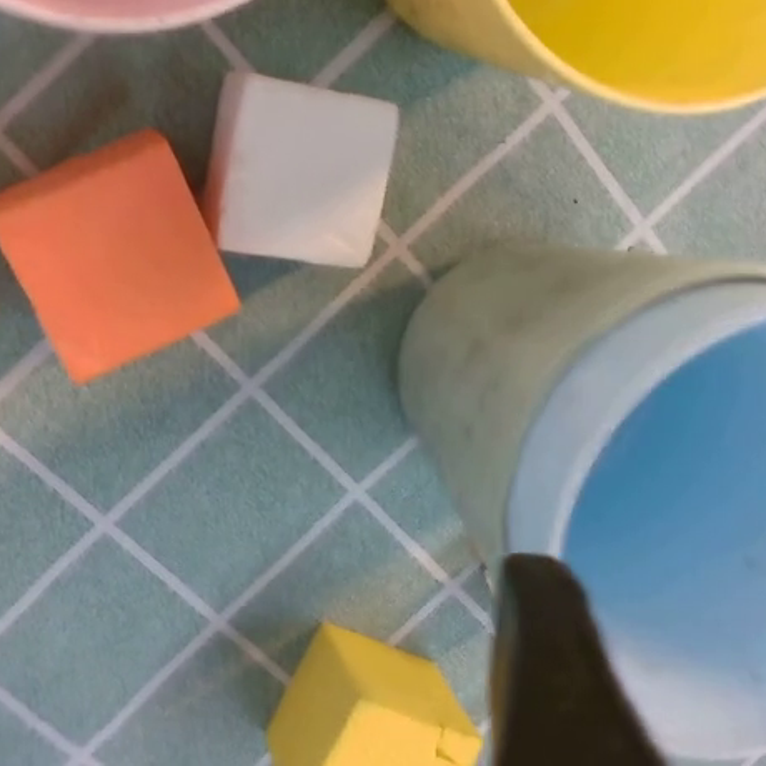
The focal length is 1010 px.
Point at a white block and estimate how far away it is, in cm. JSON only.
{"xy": [300, 169], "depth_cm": 20.0}
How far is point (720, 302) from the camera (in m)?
0.157
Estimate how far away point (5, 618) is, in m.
0.242
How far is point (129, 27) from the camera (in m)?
0.130
